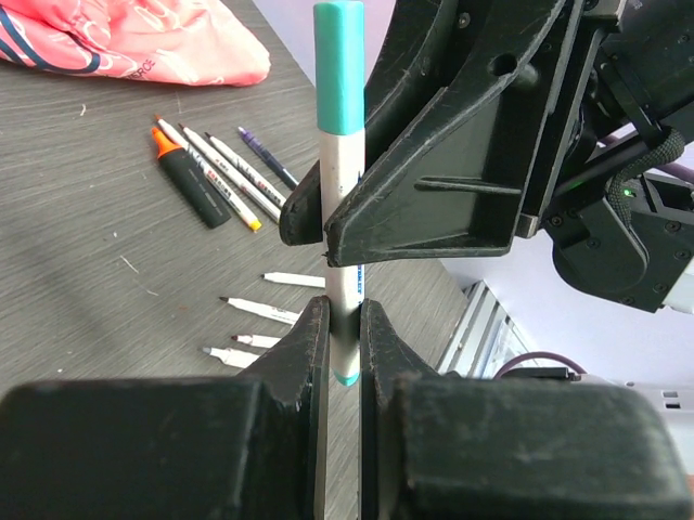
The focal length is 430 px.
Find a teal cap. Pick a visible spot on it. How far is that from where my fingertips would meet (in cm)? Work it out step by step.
Where the fingertips would meet: pixel (341, 310), depth: about 14.9 cm
Teal cap: pixel (338, 21), depth: about 9.9 cm
Forward = object depth - fingertip depth = 9.9 - 14.9 = -5.0 cm
Right of the fingertips: about 0.0 cm
Down from the fingertips: about -7.3 cm
Total distance = sqrt(forward^2 + right^2 + down^2) = sqrt((-5.0)^2 + 0.0^2 + (-7.3)^2) = 8.8 cm
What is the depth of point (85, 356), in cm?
26.2
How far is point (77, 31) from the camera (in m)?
0.319
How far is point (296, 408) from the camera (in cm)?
6.1
